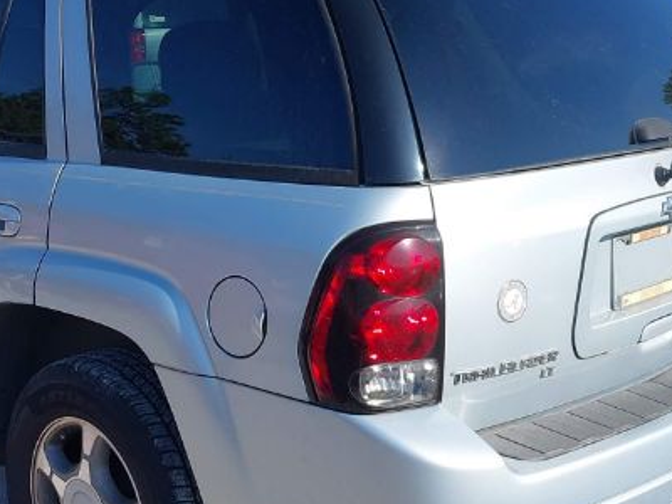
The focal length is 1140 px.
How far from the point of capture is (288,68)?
249cm

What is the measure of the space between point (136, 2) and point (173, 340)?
36.0 inches

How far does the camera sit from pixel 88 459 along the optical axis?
9.14 feet

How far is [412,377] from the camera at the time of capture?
7.53ft

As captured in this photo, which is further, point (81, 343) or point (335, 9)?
point (81, 343)

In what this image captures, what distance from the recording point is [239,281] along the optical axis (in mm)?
2368

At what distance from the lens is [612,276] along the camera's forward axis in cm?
265

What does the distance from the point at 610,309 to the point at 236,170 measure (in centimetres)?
91

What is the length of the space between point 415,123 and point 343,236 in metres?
0.29

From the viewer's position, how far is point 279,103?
2.49 m

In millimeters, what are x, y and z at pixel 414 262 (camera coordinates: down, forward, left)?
(21, 2266, -151)

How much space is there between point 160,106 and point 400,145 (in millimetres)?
690

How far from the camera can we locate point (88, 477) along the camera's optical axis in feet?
9.16

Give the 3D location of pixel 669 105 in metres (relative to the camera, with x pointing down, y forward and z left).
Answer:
(-0.37, 3.00, -0.84)

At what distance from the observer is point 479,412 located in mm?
2393

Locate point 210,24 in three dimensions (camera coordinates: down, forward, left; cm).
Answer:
(-54, 267, 30)

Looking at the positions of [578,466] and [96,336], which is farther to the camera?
[96,336]

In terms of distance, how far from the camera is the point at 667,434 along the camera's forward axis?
2627 millimetres

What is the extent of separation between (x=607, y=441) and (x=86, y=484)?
1244mm

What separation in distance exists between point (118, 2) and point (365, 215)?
103cm

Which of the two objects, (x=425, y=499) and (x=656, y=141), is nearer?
(x=425, y=499)
